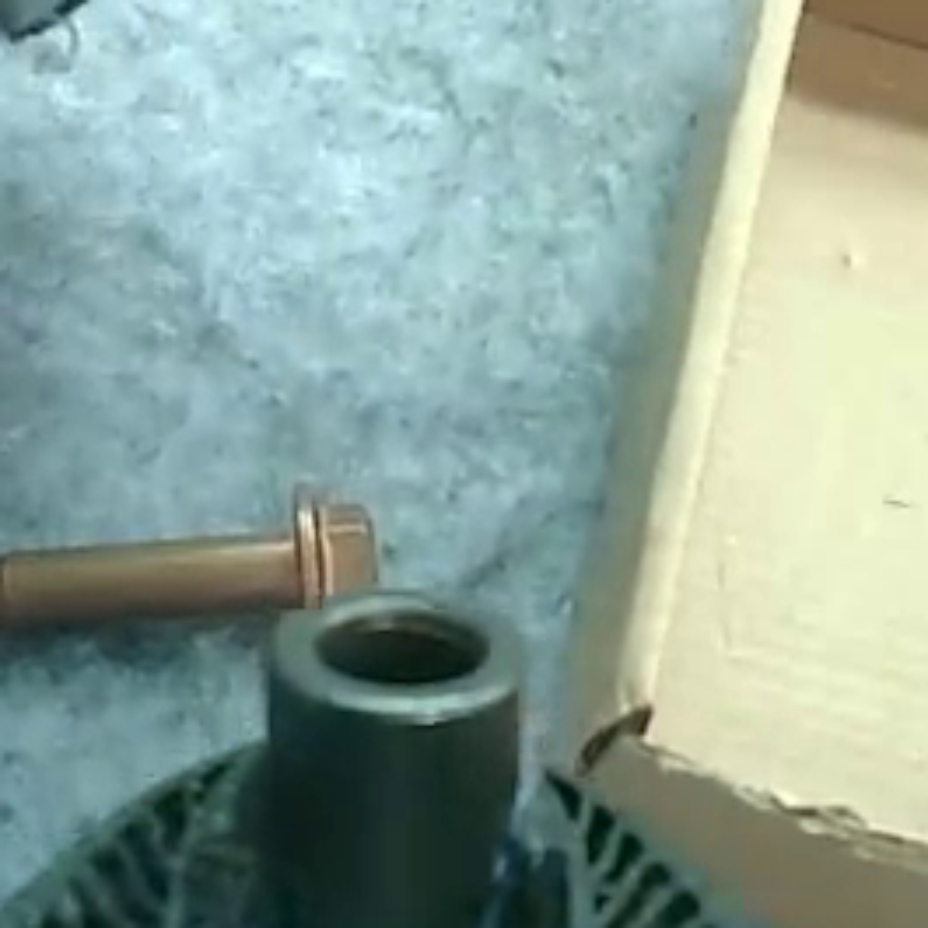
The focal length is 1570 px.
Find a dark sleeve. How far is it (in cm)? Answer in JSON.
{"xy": [393, 730], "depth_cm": 10.6}
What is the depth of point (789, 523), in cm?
21.8
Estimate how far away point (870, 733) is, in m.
0.205
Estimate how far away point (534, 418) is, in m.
0.221
